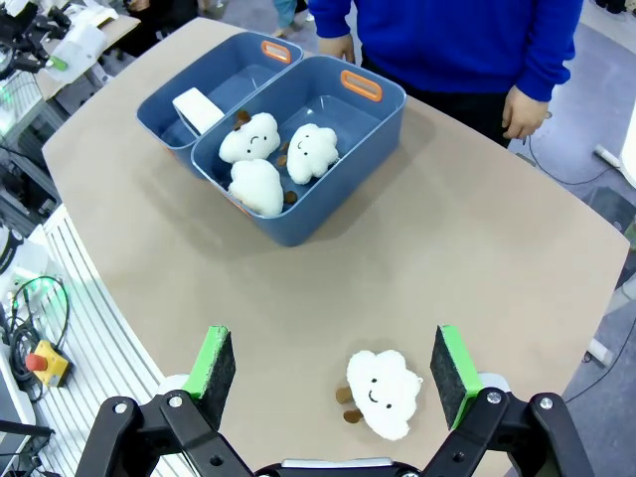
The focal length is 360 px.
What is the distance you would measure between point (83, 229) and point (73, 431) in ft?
1.427

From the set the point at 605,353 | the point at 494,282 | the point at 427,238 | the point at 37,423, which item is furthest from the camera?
the point at 605,353

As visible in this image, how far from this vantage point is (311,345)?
43.4 centimetres

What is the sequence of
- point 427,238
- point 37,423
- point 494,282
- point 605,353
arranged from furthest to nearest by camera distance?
1. point 605,353
2. point 37,423
3. point 427,238
4. point 494,282

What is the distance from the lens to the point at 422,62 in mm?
586

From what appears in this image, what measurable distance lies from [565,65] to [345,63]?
2.167 metres

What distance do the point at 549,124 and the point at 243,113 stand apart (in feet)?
5.706

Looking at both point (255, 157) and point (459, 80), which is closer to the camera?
point (255, 157)

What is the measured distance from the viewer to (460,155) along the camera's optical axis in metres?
0.517

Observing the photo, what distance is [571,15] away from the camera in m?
0.364

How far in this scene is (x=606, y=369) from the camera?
3.326 ft

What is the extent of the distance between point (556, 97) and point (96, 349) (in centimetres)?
233.2

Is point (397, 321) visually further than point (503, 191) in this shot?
No

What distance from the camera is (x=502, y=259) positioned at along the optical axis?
1.433ft

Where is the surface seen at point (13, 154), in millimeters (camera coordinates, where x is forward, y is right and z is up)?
(1324, -1568, 467)

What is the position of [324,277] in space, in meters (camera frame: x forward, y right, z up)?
(0.469, 0.007, -0.042)

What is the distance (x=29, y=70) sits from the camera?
1.314 ft

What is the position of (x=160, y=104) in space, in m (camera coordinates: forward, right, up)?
(0.595, -0.297, 0.263)

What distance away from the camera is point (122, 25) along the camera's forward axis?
135.7 cm

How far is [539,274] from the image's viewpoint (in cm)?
41.8

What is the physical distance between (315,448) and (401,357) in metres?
0.149

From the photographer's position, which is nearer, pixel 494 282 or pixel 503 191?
pixel 494 282

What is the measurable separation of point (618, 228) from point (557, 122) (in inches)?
38.00
